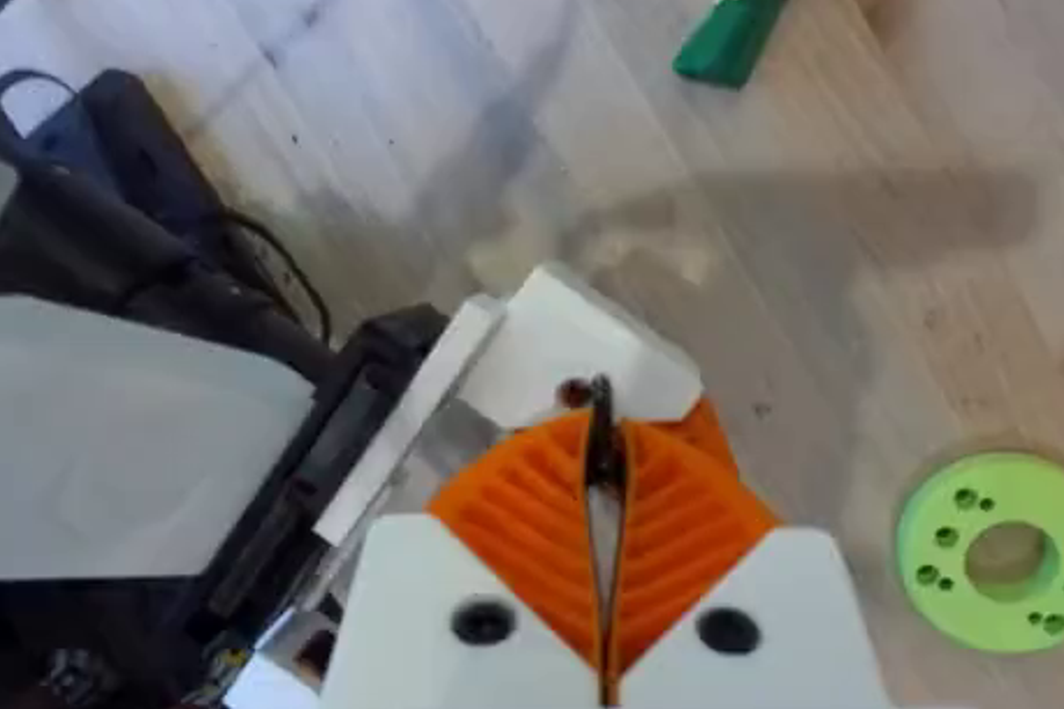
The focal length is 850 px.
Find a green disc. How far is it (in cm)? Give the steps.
Position in the image: (1000, 494)
Opposite edges: (1010, 452), (1010, 652)
Apparent size = 652 - 452 = 200 px
Real size ≈ 9.0 cm
Depth = focal length * real size / apparent size = 850 * 9.0 / 200 = 38.2 cm
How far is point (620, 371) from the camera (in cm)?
21.2
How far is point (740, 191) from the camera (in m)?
0.369
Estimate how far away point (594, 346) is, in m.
0.212
